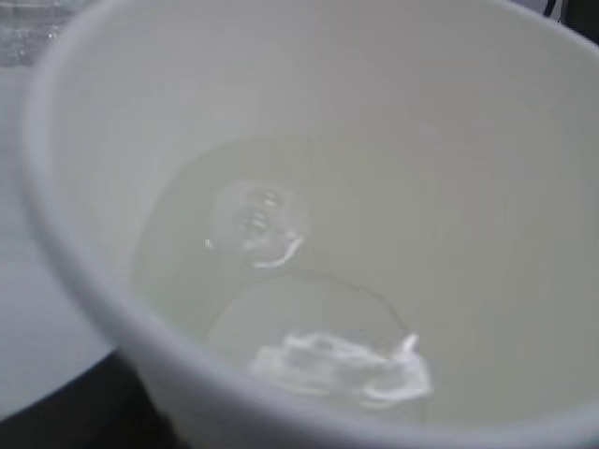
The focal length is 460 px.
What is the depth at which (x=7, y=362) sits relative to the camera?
17.3cm

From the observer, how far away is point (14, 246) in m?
0.22

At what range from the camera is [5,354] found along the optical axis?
175mm

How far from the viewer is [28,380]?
170mm
